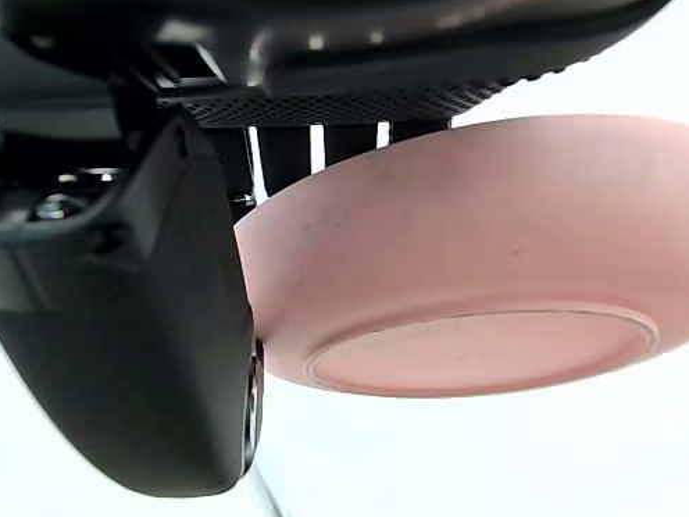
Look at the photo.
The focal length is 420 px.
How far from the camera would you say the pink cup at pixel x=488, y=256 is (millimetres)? Roughly 82 mm from the viewpoint.
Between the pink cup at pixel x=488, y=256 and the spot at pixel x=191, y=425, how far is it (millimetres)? ~60 mm
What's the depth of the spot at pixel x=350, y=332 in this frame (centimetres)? Estimated at 9 cm.
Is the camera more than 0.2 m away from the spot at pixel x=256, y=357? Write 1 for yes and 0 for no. 0
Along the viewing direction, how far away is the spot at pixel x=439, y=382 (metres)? Close to 0.16 m.
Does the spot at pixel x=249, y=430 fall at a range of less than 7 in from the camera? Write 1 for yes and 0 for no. 1
